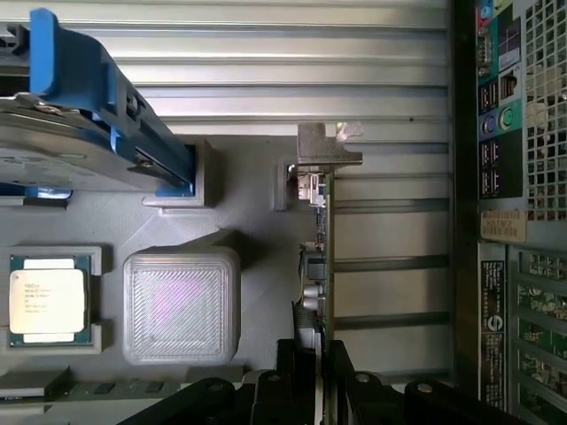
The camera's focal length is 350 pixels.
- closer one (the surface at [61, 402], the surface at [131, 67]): surface at [61, 402]
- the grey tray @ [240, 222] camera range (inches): 8.9
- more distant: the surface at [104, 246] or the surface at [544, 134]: surface at [104, 246]
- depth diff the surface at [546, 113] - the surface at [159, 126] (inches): 1.7
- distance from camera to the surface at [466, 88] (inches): 8.7
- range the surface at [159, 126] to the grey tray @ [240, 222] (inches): 4.3
